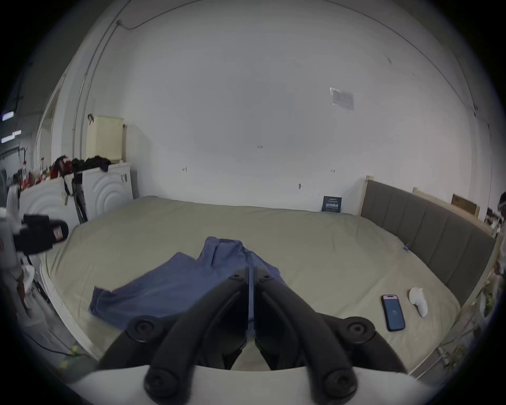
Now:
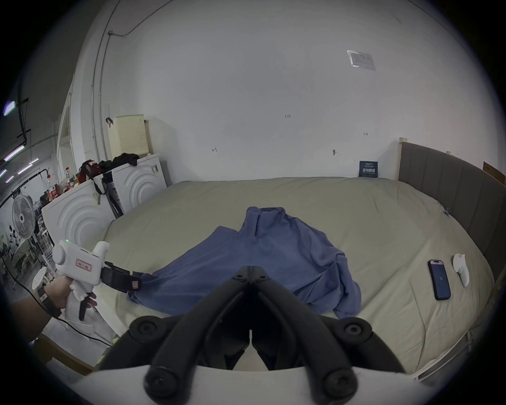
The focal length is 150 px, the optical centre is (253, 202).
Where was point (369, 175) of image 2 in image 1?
[332, 209]
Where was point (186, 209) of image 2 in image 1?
[149, 228]
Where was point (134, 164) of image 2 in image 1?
[105, 170]
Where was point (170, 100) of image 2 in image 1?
[152, 110]
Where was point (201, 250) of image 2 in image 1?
[159, 274]
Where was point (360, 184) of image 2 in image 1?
[321, 219]
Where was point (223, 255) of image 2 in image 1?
[180, 282]
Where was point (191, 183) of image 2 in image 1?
[157, 200]
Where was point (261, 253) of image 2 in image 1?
[215, 284]
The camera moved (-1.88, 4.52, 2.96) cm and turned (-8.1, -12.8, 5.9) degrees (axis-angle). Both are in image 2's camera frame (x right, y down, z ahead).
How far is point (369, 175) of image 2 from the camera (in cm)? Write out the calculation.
Match in image 1: (332, 209)
Lens distortion: too large to triangulate
Depth ≈ 96.2 cm
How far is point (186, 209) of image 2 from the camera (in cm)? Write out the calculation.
Match in image 1: (149, 228)
Lens distortion: too large to triangulate
Depth ≈ 76.2 cm
